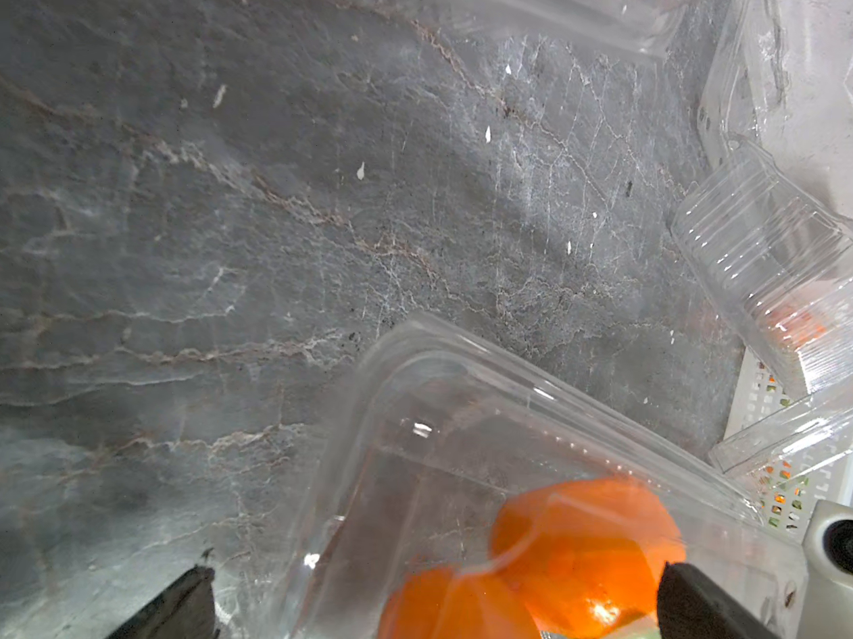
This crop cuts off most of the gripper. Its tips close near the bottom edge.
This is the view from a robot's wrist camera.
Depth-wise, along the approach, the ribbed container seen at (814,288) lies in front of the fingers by 0.149 meters.
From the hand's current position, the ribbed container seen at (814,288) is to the right.
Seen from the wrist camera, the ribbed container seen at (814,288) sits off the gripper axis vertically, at 0.009 meters up.
